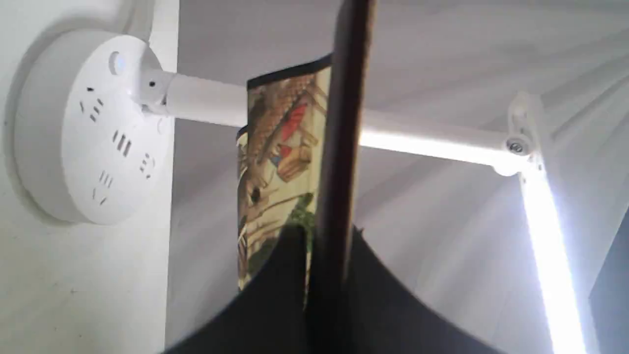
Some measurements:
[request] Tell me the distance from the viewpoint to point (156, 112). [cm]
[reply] ~34.6 cm
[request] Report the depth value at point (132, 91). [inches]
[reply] ~12.9 in
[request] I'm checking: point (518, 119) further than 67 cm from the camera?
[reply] No
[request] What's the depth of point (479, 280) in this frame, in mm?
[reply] ~1347 mm
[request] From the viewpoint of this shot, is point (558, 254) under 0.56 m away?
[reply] Yes
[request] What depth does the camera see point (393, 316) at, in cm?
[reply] ~7.3 cm
